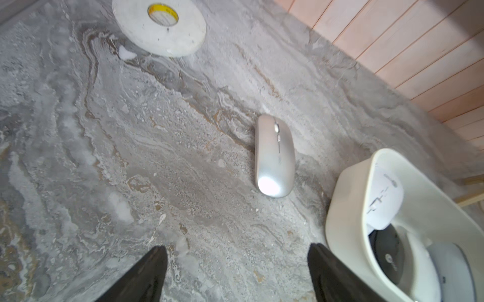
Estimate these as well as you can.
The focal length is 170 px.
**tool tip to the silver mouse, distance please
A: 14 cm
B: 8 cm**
A

